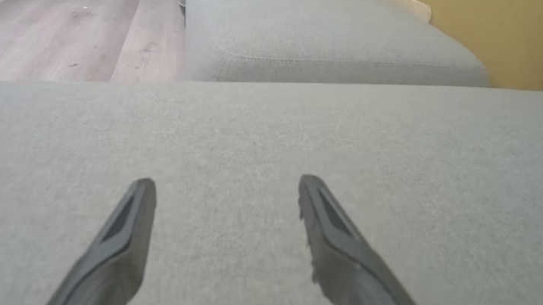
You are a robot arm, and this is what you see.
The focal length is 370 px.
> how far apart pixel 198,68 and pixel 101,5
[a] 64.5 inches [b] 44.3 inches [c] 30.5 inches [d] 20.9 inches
[a] 64.5 inches
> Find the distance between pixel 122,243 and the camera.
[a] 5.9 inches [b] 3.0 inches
[b] 3.0 inches
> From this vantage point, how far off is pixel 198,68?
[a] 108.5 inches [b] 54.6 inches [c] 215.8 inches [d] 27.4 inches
[d] 27.4 inches
